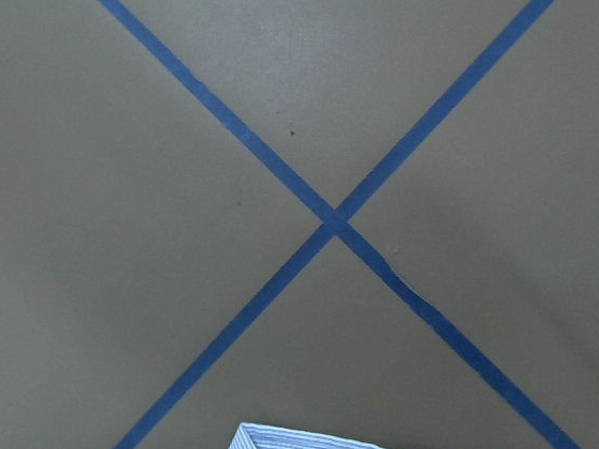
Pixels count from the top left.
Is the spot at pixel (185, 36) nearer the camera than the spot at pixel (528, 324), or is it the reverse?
The spot at pixel (528, 324) is nearer.
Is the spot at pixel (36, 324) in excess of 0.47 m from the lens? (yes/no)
no
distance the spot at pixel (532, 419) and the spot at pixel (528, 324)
That's roughly 0.049 m.
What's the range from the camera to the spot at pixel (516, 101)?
Approximately 0.271 m.
